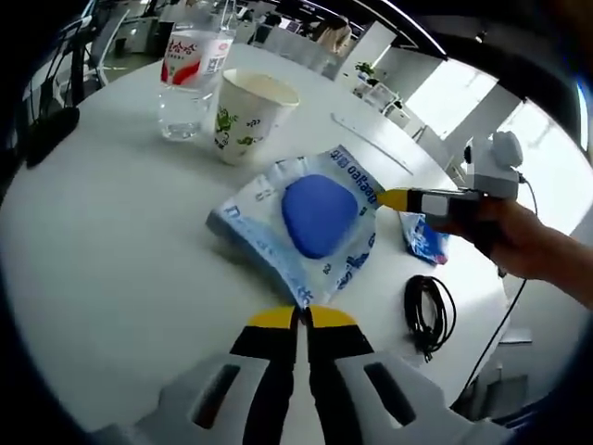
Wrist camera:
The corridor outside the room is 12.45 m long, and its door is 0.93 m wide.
In terms of distance from the camera, does the paper cup located at (249, 112) exceed the point at (301, 179)? Return JSON.
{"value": false}
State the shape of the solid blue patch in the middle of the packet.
A rounded, irregular blob
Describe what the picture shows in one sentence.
A gripper reaches toward a blue-and-white packet on a white table, with a paper cup, a water bottle and a coiled black cable nearby, while a hand at the right holds another yellow-tipped gripper.
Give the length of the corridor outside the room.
12.45 m
Seen from the camera, which is farther off, the point located at (376, 146) or the blue-and-white plastic packet located at (320, 218)? Return JSON.
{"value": "point located at (376, 146)"}
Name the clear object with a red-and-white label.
A plastic water bottle
